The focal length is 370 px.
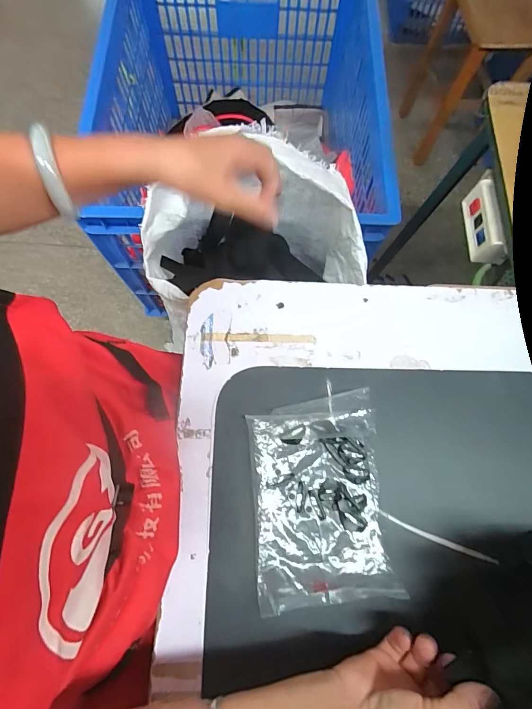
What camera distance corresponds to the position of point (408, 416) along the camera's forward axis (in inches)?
16.36

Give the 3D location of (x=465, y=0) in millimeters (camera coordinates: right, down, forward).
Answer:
(587, -1046, 1081)

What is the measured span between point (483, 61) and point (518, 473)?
126.2cm

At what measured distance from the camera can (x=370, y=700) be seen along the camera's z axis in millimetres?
256

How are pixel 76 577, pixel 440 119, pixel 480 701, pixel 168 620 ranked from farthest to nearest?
1. pixel 440 119
2. pixel 168 620
3. pixel 480 701
4. pixel 76 577

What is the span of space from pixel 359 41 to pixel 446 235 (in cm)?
66.6

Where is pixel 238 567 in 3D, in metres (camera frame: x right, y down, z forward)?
(-0.027, 0.206, 0.355)

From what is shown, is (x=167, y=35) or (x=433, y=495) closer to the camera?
(x=433, y=495)

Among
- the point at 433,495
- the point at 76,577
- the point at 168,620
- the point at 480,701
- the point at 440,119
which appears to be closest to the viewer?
the point at 76,577

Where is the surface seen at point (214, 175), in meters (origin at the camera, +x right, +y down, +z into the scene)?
(-0.047, -0.161, 0.330)

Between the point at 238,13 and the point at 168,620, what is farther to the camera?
the point at 238,13

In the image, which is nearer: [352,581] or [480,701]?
[480,701]

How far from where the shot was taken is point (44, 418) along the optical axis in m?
0.187

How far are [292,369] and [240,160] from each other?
0.220m

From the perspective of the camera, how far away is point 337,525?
14.58 inches

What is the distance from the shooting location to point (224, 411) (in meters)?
0.404

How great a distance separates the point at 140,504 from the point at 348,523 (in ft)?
0.668

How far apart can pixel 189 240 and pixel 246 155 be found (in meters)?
0.395

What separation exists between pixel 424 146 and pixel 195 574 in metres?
1.562

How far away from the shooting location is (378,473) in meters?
0.390

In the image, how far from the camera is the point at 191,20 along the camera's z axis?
3.328 ft

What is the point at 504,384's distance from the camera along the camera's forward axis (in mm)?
426

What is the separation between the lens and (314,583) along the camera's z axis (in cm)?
34.7
